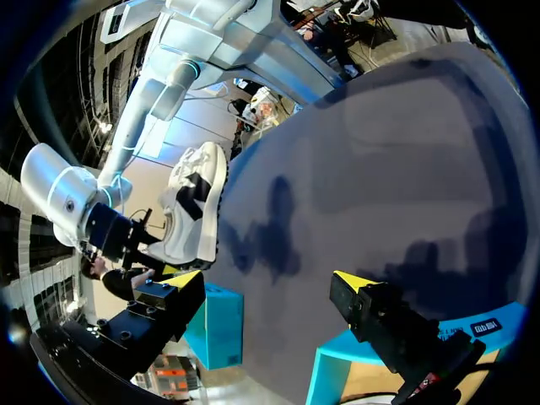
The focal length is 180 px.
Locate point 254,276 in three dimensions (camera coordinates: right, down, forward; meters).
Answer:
(-0.046, 0.229, 0.554)

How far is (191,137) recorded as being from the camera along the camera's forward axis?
2352mm

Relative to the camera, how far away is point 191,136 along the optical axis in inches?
92.42

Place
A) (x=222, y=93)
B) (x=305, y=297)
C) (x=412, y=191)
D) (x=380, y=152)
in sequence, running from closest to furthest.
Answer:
(x=412, y=191) < (x=380, y=152) < (x=305, y=297) < (x=222, y=93)

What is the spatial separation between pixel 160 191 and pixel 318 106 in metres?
2.164

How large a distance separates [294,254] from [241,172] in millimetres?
488

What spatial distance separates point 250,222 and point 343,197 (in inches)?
14.51

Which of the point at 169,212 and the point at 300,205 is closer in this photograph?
the point at 169,212

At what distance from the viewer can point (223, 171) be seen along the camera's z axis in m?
0.334

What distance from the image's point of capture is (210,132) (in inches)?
100.75

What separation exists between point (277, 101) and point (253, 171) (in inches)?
78.01

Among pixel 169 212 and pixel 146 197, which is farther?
pixel 146 197

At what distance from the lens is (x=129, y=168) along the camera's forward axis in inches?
67.65

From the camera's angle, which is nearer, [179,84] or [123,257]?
[123,257]

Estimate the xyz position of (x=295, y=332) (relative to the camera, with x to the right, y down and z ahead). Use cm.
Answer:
(7.0, 32.2, 37.0)

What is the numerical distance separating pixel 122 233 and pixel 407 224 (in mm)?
465

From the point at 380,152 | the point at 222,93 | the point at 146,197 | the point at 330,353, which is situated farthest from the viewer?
the point at 222,93

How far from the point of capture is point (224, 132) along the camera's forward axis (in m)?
2.726

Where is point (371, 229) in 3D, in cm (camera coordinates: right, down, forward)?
(20.4, 4.6, 30.9)

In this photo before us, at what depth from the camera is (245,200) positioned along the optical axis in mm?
709

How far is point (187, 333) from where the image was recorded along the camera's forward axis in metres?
0.654

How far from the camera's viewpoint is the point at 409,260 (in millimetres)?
232

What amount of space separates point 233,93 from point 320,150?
9.475 ft
